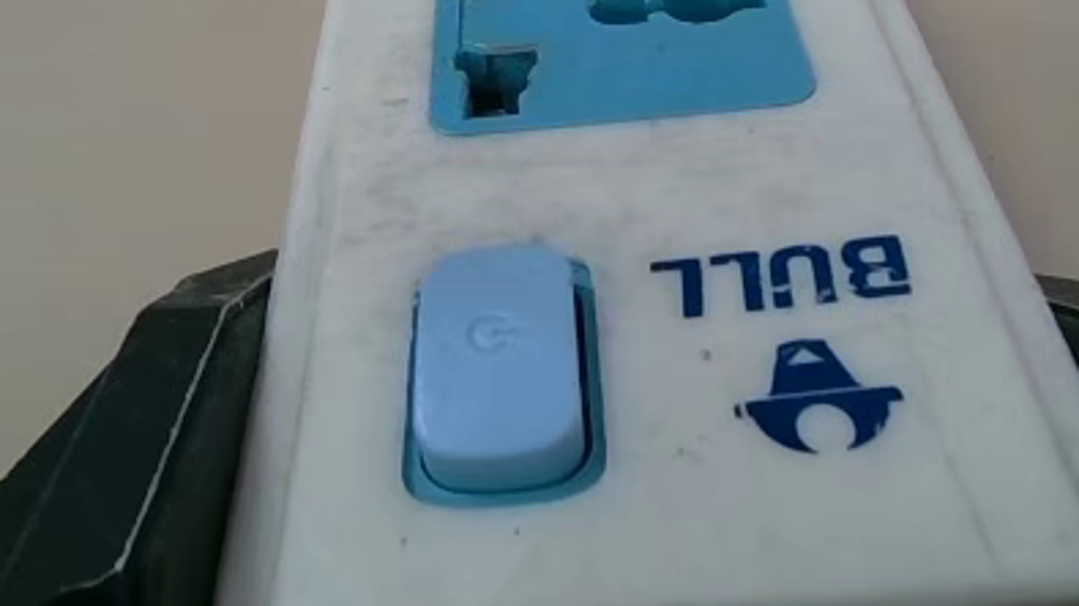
The breadth of the pale blue switch at column 498, row 416 is about 1.0 centimetres.
